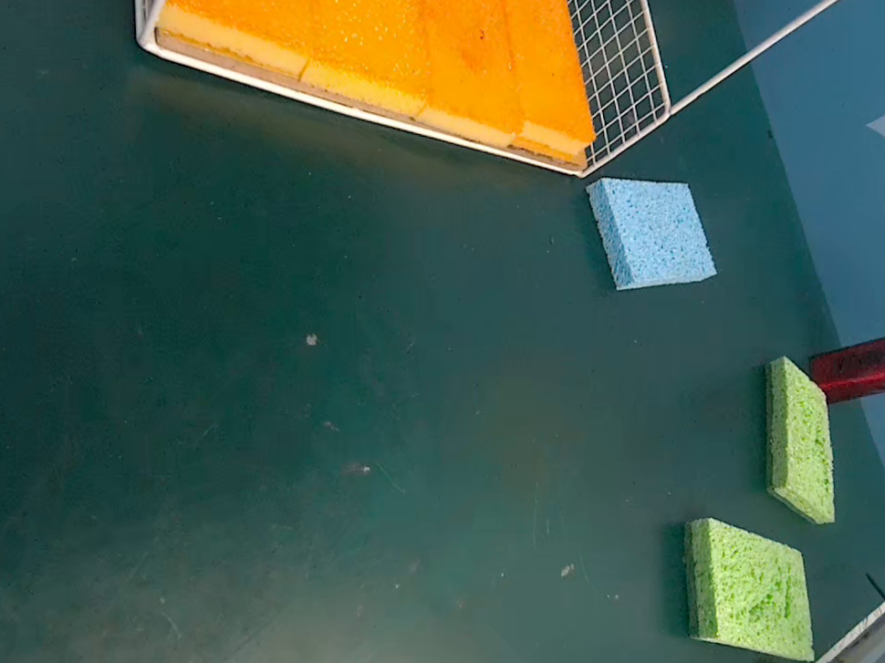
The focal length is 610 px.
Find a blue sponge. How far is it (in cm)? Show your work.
Position in the image: (648, 219)
Edges: (636, 180), (667, 283)
Apparent span = sqrt((667 - 636)^2 + (283 - 180)^2) = 108 px
Physical span: about 7.7 cm
Distance from the camera = focal length * physical span / apparent span = 610 * 7.7 / 108 = 43.5 cm
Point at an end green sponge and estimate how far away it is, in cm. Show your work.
Position in the image: (800, 447)
Edges: (798, 368), (802, 516)
Apparent span = sqrt((802 - 798)^2 + (516 - 368)^2) = 148 px
Physical span: about 12.0 cm
Distance from the camera = focal length * physical span / apparent span = 610 * 12.0 / 148 = 49.5 cm
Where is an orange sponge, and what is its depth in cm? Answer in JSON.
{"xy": [368, 59], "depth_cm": 31.2}
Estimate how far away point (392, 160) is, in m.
0.349
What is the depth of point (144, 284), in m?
0.252
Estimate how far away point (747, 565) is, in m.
0.414
